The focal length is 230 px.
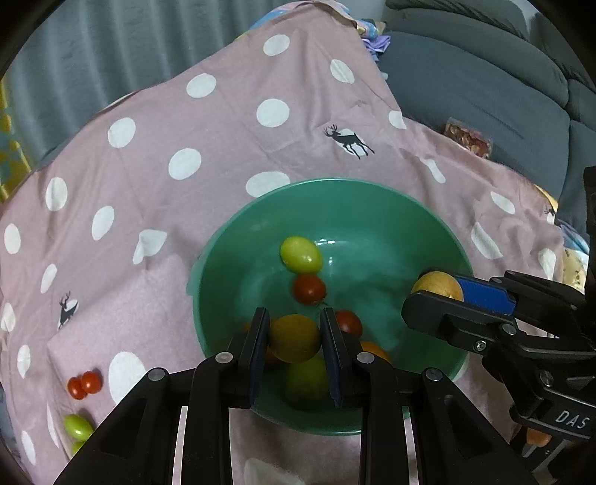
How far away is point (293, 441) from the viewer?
126mm

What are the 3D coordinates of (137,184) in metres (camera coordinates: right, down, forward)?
(-0.303, -0.133, 0.347)

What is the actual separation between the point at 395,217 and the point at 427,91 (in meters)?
0.48

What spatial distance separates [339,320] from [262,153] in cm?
32.9

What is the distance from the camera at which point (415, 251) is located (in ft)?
0.66

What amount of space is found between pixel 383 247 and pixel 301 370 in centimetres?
15.2

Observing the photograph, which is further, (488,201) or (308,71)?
(308,71)

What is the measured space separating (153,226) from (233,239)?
203mm

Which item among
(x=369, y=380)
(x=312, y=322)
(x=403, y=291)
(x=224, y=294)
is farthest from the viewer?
(x=403, y=291)

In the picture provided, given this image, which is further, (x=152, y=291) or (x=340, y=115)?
(x=340, y=115)

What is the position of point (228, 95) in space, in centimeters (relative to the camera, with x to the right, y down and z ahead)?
(-14.3, -33.5, 38.4)

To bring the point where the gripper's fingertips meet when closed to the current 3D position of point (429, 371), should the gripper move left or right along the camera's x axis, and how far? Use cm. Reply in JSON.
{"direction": "right", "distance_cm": 4.8}

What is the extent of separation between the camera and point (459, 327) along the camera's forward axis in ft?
0.22

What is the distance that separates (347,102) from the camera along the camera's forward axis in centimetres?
40.0

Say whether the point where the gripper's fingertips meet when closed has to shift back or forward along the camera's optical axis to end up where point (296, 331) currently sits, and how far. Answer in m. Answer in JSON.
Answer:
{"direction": "back", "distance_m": 0.028}

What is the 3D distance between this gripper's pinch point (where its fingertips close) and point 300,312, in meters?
0.08

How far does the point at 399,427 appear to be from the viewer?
0.04 m

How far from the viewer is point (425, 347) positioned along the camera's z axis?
0.15 meters

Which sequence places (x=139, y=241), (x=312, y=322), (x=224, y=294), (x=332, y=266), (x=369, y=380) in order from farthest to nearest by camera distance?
(x=139, y=241) > (x=332, y=266) > (x=224, y=294) > (x=312, y=322) > (x=369, y=380)

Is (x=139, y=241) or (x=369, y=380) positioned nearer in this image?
(x=369, y=380)

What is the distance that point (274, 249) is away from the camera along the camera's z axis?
9.23 inches

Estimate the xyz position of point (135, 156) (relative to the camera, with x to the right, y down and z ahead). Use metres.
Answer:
(-0.322, -0.196, 0.347)

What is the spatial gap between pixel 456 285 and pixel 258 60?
21.87 inches

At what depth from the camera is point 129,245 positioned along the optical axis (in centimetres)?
28.8

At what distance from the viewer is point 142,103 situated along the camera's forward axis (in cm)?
33.4

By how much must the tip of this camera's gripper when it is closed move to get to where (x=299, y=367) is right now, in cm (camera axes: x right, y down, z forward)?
(0.2, 4.4, 1.8)

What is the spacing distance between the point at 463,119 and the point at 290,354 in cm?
58.9
